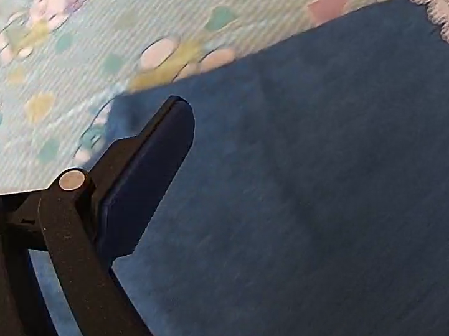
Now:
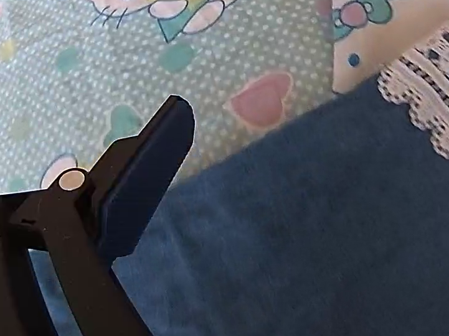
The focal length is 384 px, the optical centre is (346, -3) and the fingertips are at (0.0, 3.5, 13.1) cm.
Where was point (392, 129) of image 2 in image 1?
[415, 18]
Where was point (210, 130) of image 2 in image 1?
[291, 20]
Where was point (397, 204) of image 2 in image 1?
[416, 65]
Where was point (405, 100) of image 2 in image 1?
[425, 2]
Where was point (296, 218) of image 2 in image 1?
[348, 66]
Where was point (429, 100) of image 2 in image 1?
[441, 5]
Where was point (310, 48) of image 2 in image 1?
out of view
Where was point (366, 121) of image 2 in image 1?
[399, 12]
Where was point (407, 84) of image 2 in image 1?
out of view
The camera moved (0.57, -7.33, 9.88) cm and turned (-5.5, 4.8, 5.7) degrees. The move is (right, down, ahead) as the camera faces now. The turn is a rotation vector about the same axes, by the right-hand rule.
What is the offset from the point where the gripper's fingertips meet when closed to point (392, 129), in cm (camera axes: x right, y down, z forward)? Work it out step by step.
Match in image 1: (415, 18)
Lens distortion: small
With the camera's turn undone = (415, 18) rotated by (5.5, -4.8, -5.7) degrees = (382, -24)
Shift in y = -24 − 129 = -153 px
Pixels from centre = -24 − (-3) = -21 px
Depth = (focal length × move down − pixels from centre × move ahead) / shift = (384 × (-7.33) − (-21) × 9.88) / (-153) = (-2814.72 − (-207.48)) / (-153) = -2607.24 / (-153) = 17.0 cm
Right of the camera ≈ 2.1 cm
Down from the camera ≈ 6.1 cm
Offset = (right, down, depth) − fingertips = (2.1, 6.1, 17.0) − (0.0, 3.5, 13.1) = (2.1, 2.6, 3.9) cm
Between the fingers? no
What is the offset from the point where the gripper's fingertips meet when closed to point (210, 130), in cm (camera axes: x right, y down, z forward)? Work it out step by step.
Match in image 1: (291, 20)
Lens distortion: too large to triangulate
Depth ≈ 18.2 cm
Right of the camera ≈ -7.1 cm
Down from the camera ≈ 6.9 cm
Offset = (right, down, depth) − fingertips = (-7.1, 6.9, 18.2) − (0.0, 3.5, 13.1) = (-7.1, 3.4, 5.1) cm
Between the fingers? no
